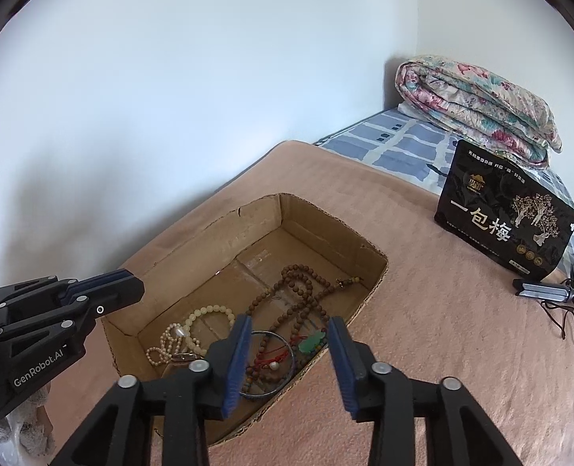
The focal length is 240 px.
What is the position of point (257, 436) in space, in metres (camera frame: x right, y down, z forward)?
(-0.027, 0.181, 0.163)

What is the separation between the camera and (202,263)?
0.27 m

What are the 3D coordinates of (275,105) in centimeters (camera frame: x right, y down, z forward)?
(-2.4, -26.9, 46.3)

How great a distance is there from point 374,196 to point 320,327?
0.26 m

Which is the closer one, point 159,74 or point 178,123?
point 159,74

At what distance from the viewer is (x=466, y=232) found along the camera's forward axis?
12.33 inches

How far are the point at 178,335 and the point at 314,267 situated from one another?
0.18 meters

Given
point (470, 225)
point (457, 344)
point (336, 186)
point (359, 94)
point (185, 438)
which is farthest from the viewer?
point (359, 94)

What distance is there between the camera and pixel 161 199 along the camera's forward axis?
35.7 centimetres

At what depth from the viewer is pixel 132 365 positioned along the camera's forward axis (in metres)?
0.17

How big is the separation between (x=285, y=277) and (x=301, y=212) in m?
0.08

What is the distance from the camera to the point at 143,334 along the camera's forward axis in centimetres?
22.9

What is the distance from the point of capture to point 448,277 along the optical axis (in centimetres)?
27.5

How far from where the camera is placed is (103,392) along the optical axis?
0.18 meters

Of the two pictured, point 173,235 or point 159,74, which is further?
point 173,235

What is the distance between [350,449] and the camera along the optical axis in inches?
5.77

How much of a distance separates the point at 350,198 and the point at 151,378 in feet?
1.25

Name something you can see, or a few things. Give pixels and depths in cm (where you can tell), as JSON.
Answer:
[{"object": "nubby pink-tan blanket", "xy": [422, 338], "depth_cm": 22.1}, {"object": "glossy black snack bag", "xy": [506, 218]}, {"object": "cream bead bracelet", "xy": [208, 312]}, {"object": "small green jade-like pendant", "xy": [311, 344], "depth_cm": 22.1}, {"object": "open corrugated cardboard box", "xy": [326, 228], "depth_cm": 28.1}, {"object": "blue checked sheet", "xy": [399, 143], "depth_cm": 62.2}]
